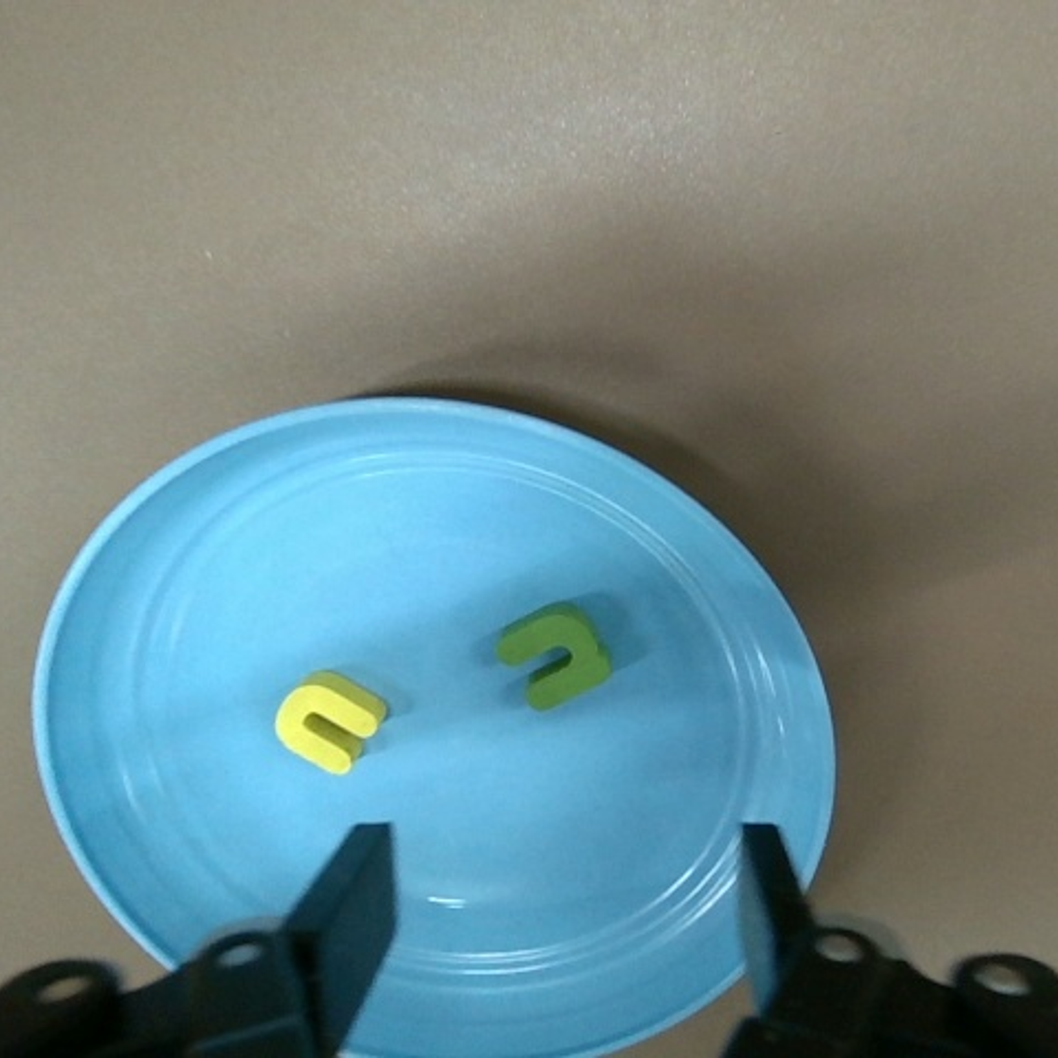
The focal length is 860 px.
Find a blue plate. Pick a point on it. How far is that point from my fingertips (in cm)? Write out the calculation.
Where the fingertips would meet: pixel (565, 861), depth ≈ 16.4 cm
Blue plate: pixel (173, 662), depth ≈ 21.8 cm
Ahead = object depth - fingertip depth = 21.8 - 16.4 = 5.4 cm
Right of the fingertips ≈ -10.4 cm
Down from the fingertips ≈ -3.1 cm
Distance = sqrt(ahead^2 + right^2 + down^2) = sqrt(5.4^2 + (-10.4)^2 + (-3.1)^2) = 12.1 cm
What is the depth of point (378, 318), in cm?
19.5
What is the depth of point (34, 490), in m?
0.210
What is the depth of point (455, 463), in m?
0.197
